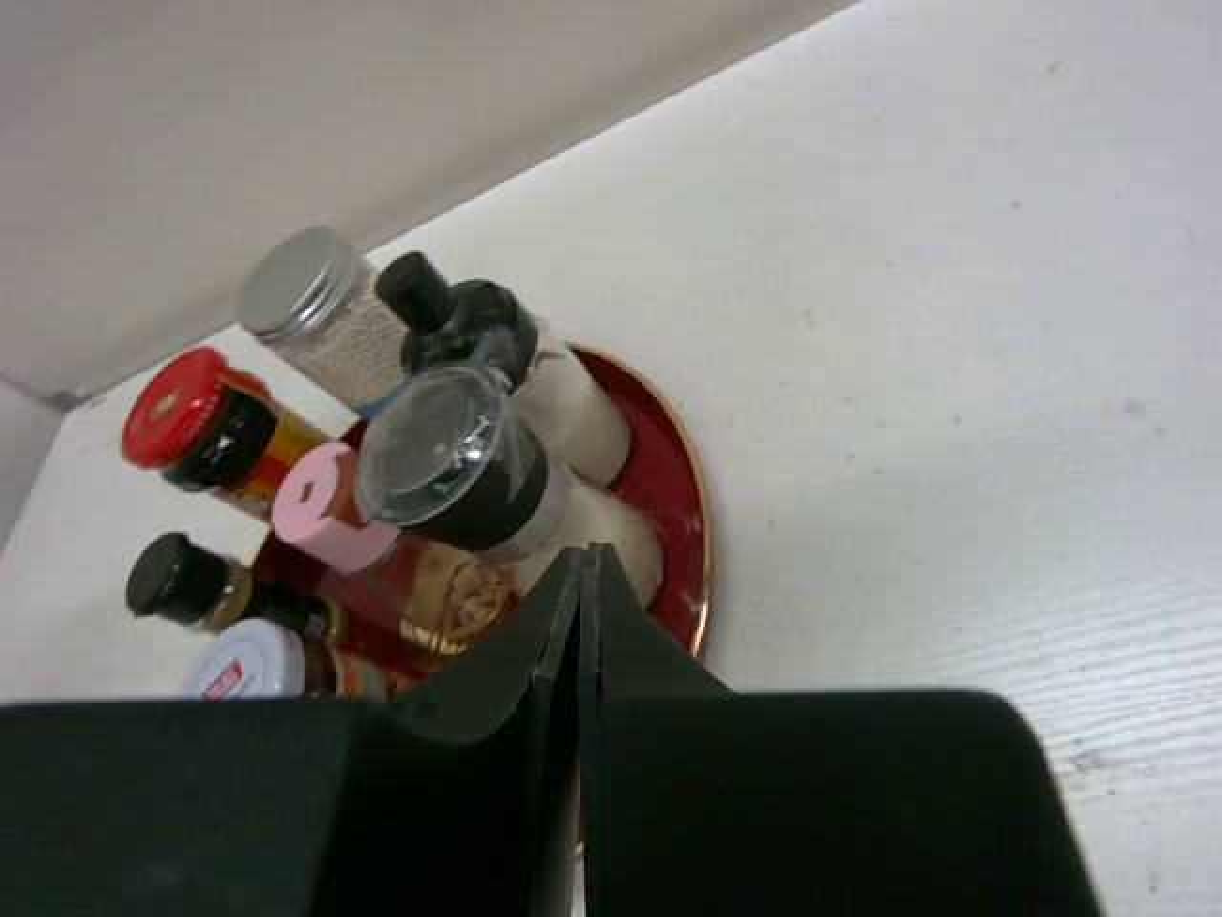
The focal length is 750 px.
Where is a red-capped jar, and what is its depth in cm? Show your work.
Position in the image: (205, 425)
Endpoints: (180, 488), (260, 381)
Size in the image = sqrt((260 - 180)**2 + (488 - 381)**2) = 134 px
True size ~ 6.3 cm
Depth = focal length * true size / size in the image = 750 * 6.3 / 134 = 35.3 cm
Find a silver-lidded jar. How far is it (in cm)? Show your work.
Position in the image: (308, 304)
Endpoints: (296, 368), (371, 267)
Size in the image = sqrt((371 - 296)**2 + (368 - 267)**2) = 126 px
True size ~ 5.6 cm
Depth = focal length * true size / size in the image = 750 * 5.6 / 126 = 33.3 cm
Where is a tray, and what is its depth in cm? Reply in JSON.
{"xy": [659, 482], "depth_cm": 36.2}
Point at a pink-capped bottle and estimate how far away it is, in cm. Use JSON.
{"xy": [430, 591], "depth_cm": 35.2}
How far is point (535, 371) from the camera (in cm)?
31.6
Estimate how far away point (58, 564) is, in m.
0.633
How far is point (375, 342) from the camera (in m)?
0.334
